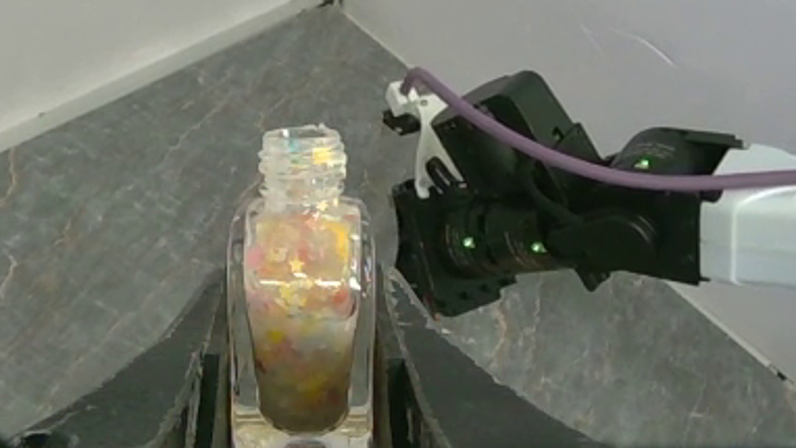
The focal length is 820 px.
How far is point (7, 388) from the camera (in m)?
0.597
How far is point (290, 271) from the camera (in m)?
0.110
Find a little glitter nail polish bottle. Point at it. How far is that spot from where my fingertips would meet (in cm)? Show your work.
Where the fingertips would meet: pixel (309, 286), depth ≈ 14.9 cm
Little glitter nail polish bottle: pixel (299, 249), depth ≈ 11.3 cm
Forward = object depth - fingertip depth = 11.3 - 14.9 = -3.6 cm
Right of the fingertips ≈ -0.1 cm
Down from the fingertips ≈ -1.0 cm
Straight-line distance = √(forward² + right² + down²) = √((-3.6)² + (-0.1)² + (-1.0)²) = 3.7 cm
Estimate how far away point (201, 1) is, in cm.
85.8
